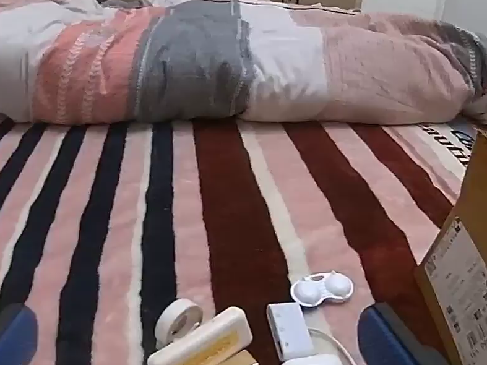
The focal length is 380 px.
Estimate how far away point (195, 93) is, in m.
0.580
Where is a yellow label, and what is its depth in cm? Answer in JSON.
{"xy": [222, 347], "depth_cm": 27.6}
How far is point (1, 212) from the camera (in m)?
0.411
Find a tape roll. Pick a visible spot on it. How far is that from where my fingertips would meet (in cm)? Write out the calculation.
Where the fingertips would meet: pixel (198, 295), depth ≈ 13.1 cm
Tape roll: pixel (184, 313), depth ≈ 27.8 cm
Forward = object depth - fingertip depth = 27.8 - 13.1 = 14.7 cm
Right of the fingertips ≈ -1.0 cm
Down from the fingertips ≈ 5.4 cm
Straight-line distance = sqrt(forward^2 + right^2 + down^2) = sqrt(14.7^2 + (-1.0)^2 + 5.4^2) = 15.7 cm
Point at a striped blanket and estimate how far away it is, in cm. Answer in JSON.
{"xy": [88, 224], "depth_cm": 40.6}
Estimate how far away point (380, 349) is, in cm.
9.5
